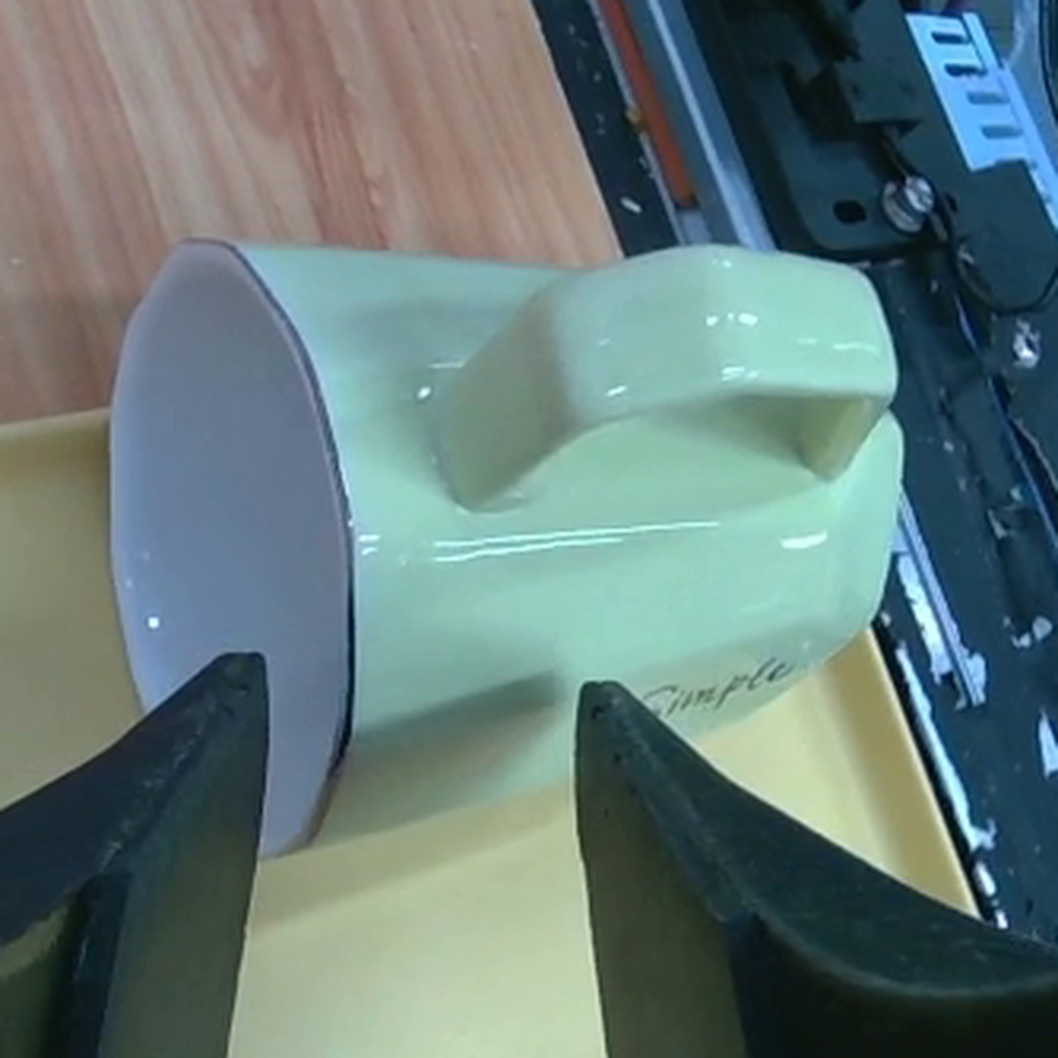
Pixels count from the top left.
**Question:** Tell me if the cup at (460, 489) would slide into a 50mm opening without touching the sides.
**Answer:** No

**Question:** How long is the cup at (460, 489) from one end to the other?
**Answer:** Approximately 120mm

